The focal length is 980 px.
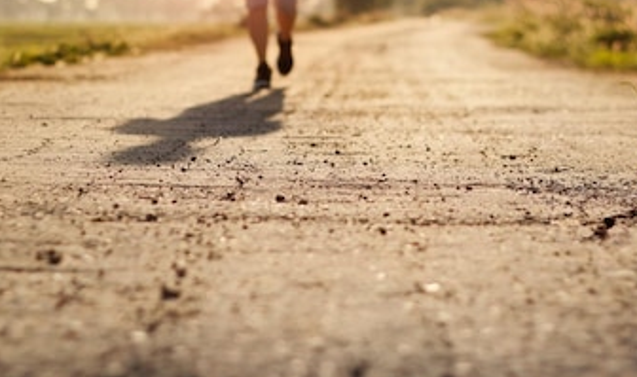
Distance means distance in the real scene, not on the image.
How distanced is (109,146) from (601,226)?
6.56ft

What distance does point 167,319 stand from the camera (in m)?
1.64

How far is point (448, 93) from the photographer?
6.40m

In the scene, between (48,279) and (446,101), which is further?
(446,101)

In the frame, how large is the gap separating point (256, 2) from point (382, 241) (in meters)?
4.86

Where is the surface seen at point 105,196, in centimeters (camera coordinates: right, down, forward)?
(-58, 2, 272)

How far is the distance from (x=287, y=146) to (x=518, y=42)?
561 inches

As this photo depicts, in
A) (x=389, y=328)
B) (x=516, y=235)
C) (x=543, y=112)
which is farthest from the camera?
(x=543, y=112)

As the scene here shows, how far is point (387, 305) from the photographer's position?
172 cm

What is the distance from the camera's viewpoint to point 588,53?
12.1 m

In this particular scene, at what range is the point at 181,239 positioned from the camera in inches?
87.2

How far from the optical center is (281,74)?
753 cm

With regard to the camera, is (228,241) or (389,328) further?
(228,241)

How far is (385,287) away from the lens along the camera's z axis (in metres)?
1.84

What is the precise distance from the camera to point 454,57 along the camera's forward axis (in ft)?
38.1

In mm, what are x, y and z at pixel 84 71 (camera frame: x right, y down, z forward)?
(-2070, -1041, 8732)

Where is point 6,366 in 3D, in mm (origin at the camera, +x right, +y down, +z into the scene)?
(-436, 248, 1402)

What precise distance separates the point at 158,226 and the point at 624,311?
1.12m

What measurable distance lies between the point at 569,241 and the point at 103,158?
1793mm

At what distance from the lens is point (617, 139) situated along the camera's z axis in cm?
419

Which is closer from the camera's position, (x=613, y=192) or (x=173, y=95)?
(x=613, y=192)

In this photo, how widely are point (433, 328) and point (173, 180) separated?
1.55 metres

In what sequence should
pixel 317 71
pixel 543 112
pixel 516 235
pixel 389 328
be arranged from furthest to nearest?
pixel 317 71
pixel 543 112
pixel 516 235
pixel 389 328
